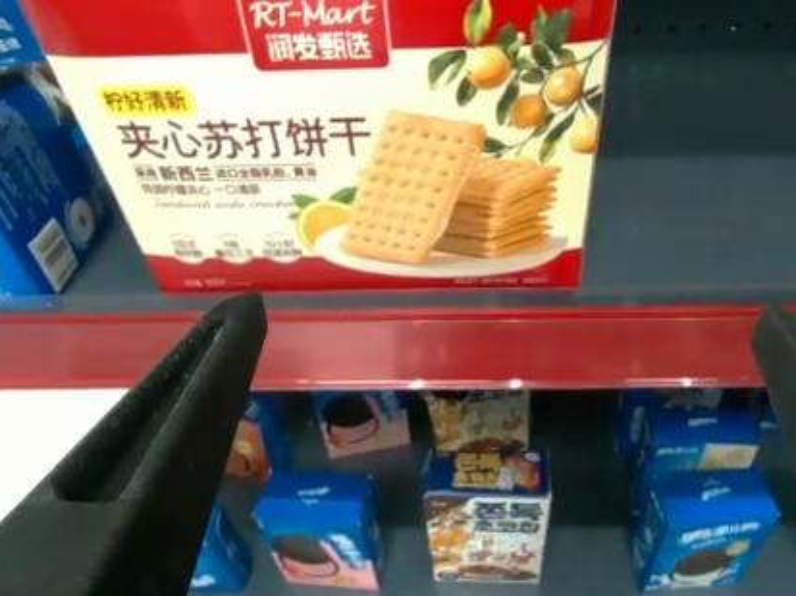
Before the grasp: does the blue snack pack @ (x=710, y=514) fit within a 7 cm grip aperture? -> No.
The red cracker box @ (x=345, y=141) or the blue snack pack @ (x=710, y=514): which one is nearer the camera? -> red cracker box
Can you measure the red cracker box @ (x=345, y=141) to the blue snack pack @ (x=710, y=514)? I need it in centimeters. -> 44.3
